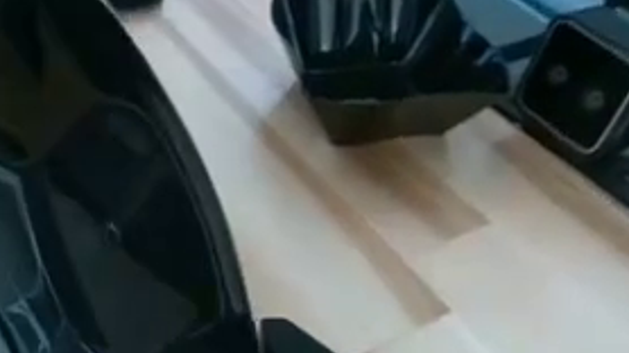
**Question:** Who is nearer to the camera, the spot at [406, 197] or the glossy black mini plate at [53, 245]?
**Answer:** glossy black mini plate at [53, 245]

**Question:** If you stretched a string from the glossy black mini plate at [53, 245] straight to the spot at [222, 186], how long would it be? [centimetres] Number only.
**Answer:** 17

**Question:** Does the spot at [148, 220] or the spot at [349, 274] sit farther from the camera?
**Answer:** spot at [349, 274]

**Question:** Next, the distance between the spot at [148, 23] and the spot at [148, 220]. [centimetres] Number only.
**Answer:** 28

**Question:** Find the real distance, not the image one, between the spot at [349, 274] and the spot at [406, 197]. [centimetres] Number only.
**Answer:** 5

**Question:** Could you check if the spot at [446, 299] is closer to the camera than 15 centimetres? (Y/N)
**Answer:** N

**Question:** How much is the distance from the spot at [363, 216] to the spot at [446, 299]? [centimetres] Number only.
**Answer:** 5

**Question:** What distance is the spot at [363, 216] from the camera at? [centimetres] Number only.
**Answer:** 29

